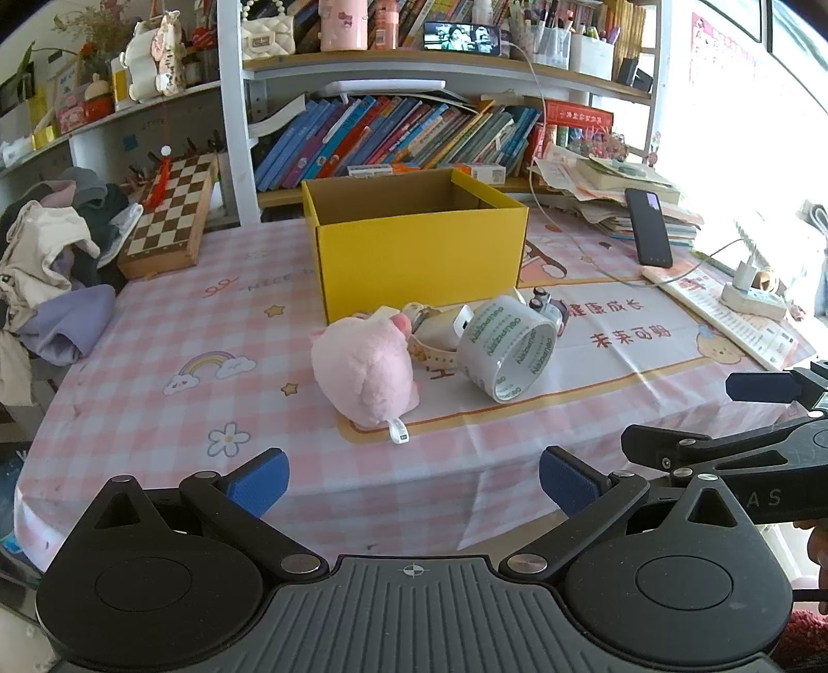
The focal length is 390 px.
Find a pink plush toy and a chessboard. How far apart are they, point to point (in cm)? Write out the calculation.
Pink plush toy: at (365, 370), depth ≈ 27.1 cm
Chessboard: at (171, 218), depth ≈ 53.8 cm
Difference across the image ≈ 45.8 cm
Depth difference = 53.8 − 27.1 = 26.7 cm
Total distance = √(difference across the image² + depth difference²) = √(45.8² + 26.7²) = 53.0 cm
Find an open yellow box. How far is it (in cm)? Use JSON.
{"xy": [419, 254], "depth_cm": 39.9}
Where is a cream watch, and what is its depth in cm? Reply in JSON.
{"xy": [434, 355], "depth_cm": 35.1}
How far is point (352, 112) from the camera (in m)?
0.667
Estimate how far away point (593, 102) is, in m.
0.879
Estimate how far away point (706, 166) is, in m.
0.935
